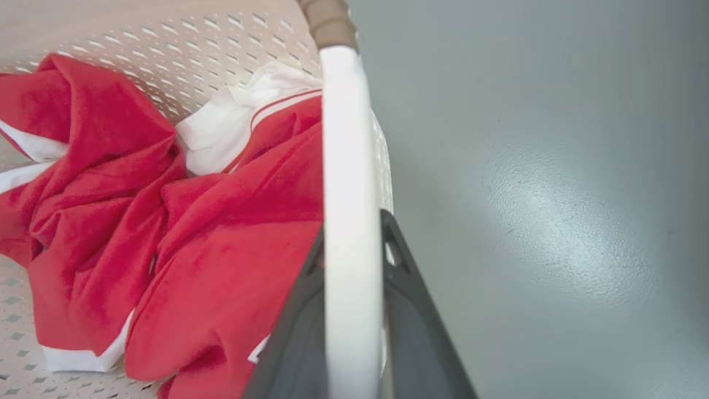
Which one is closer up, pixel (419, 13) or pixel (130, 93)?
pixel (130, 93)
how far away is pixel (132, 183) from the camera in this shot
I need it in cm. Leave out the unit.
20.5
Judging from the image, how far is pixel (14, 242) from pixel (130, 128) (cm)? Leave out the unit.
9.8
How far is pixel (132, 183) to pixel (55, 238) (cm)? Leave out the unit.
4.8
